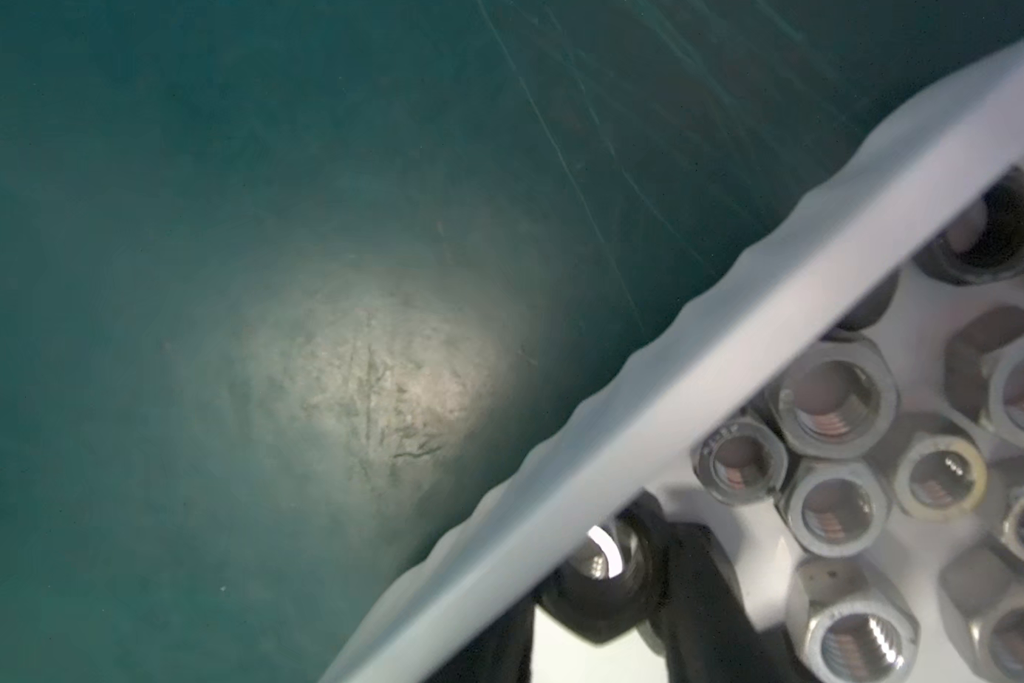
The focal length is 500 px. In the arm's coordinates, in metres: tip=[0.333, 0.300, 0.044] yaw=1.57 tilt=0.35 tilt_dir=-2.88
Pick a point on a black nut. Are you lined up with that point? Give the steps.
Black nut: pixel (596, 582)
Where the gripper would land: (607, 584)
Offset right in the image ≈ -0.001 m
Offset up in the image ≈ 0.004 m
Image right, in the arm's axes = (cos(yaw), sin(yaw)) = (cos(1.57), sin(1.57)) = (0.001, 1.000)
Image up, in the arm's axes = (-sin(yaw), cos(yaw)) = (-1.000, 0.001)
Move = offset right × image right + offset up × image up = -0.001 × (0.001, 1.000) + 0.004 × (-1.000, 0.001) = (-0.004, -0.001) m
Goal = tip + move = (0.333, 0.300) + (-0.004, -0.001) = (0.329, 0.299) m
Length of the move = √((-0.004)² + (-0.001)²) = 0.004 m
Lined up (within 0.02 m)? 0.004 < 0.02, so yes
